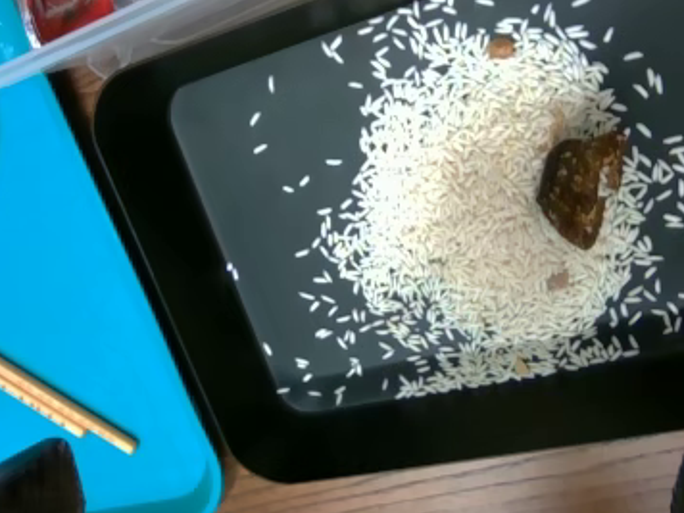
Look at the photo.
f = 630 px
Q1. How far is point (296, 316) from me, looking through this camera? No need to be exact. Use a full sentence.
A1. The estimated depth of point (296, 316) from the camera is 29 centimetres.

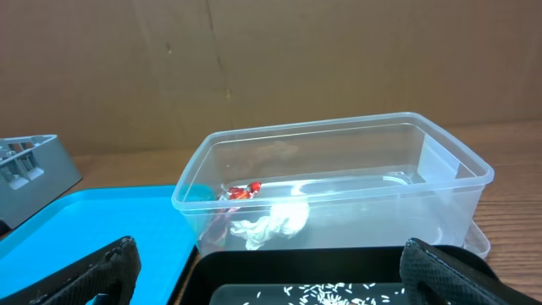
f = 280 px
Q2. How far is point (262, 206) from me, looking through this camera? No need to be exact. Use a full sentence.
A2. The estimated depth of point (262, 206) from the camera is 26 centimetres.

